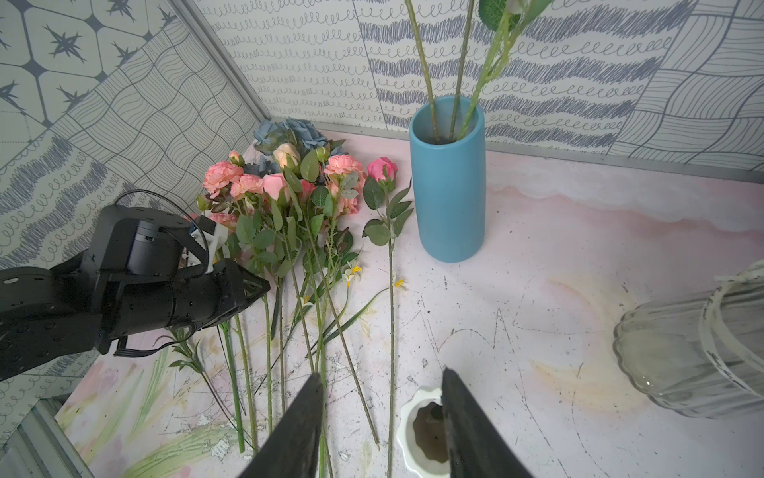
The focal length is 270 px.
Query: Looking at the image, does the small white vase at pixel (428, 395) sit to the right of the end effector? (Y/N)
Result: Y
Query: The blue vase at pixel (447, 166) is the target. How far do I shift sideways and vertically to align?
Result: To line the gripper up with the blue vase at pixel (447, 166), it should move 6 centimetres right and 3 centimetres up.
Query: what's the forward distance to the pink rosebud at pixel (380, 166) from the fingertips along the tool axis
Result: The remaining forward travel before the fingers are even with the pink rosebud at pixel (380, 166) is 42 centimetres.
Query: The small white vase at pixel (428, 395) relative to the end effector axis, up/down, as seen from the wrist camera?
Result: The up/down offset of the small white vase at pixel (428, 395) from the tool axis, in the gripper's frame, is 9 centimetres down.
